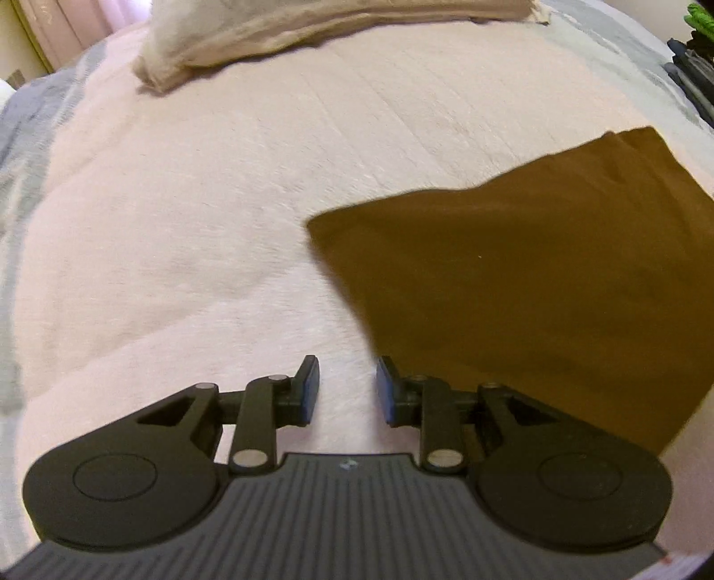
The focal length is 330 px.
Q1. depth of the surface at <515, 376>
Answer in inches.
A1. The estimated depth of the surface at <515, 376> from the camera is 7.0 inches.

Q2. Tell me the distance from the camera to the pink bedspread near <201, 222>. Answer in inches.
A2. The pink bedspread near <201, 222> has a depth from the camera of 10.7 inches.

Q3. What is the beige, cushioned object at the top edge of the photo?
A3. It looks like a pillow.

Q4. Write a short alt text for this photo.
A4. A black robot gripper above a bed with a brown piece of cloth spread out on its pale bedspread.

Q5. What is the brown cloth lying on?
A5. The brown cloth is lying on a bed with a pale pink and grey cover.

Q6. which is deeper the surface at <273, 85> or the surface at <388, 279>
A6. Of the surface at <273, 85> and the surface at <388, 279>, the one farther from the camera is the surface at <273, 85>.

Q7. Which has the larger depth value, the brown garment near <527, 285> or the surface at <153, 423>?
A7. When the brown garment near <527, 285> and the surface at <153, 423> are compared by camera distance, the farther is the brown garment near <527, 285>.

